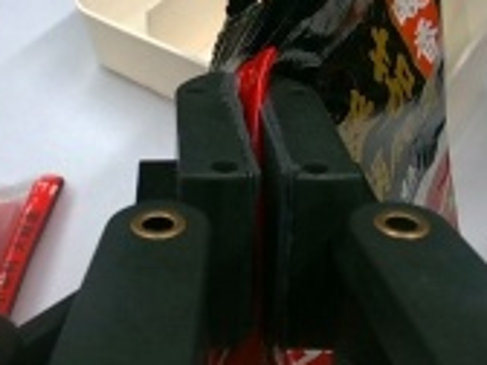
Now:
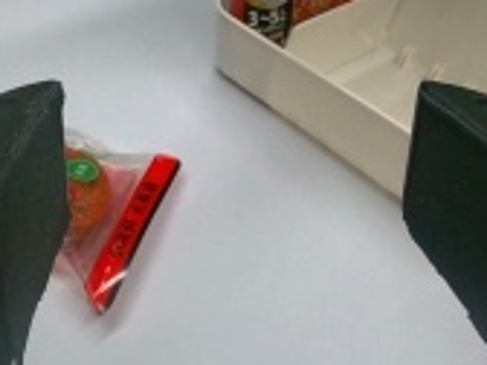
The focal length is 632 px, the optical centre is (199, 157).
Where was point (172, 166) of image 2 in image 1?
[54, 186]
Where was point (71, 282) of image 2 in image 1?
out of view
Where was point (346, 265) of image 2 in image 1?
hidden
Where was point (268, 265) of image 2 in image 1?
hidden
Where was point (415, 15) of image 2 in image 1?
out of view
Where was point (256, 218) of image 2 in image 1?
hidden
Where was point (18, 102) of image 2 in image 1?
on the gripper
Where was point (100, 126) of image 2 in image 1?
out of view
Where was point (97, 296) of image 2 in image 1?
out of view
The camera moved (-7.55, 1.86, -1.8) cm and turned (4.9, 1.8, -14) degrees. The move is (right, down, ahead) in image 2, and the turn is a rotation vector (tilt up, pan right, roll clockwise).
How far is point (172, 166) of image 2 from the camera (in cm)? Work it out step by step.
Same point in image 1: (54, 186)
Lens distortion: small
With the camera's turn undone = (54, 186) rotated by (-4.9, -1.8, 14) degrees = (23, 201)
Shift in x = 23 − 172 = -149 px
Pixels from centre = 23 − 199 = -176 px
Depth = (focal length × move right − pixels from centre × move ahead) / shift = (632 × (-7.55) − (-176) × (-1.8)) / (-149) = (-4771.6 − 316.8) / (-149) = -5088.4 / (-149) = 34.2 cm
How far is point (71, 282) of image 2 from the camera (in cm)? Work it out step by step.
Same point in image 1: out of view, so can't triangulate
Depth ≈ 28.9 cm
